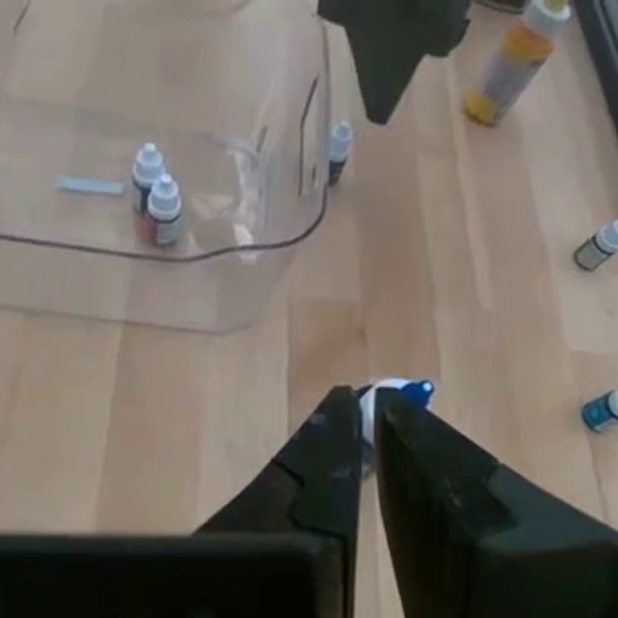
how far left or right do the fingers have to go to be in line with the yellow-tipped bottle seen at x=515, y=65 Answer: In the left-right direction, the yellow-tipped bottle seen at x=515, y=65 is displaced from the claw by 14.3 cm right.
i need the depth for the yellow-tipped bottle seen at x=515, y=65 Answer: The camera is separated from the yellow-tipped bottle seen at x=515, y=65 by 41.6 cm.
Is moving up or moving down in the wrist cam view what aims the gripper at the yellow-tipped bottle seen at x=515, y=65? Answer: In the gripper's camera frame, the direction toward the yellow-tipped bottle seen at x=515, y=65 is up.
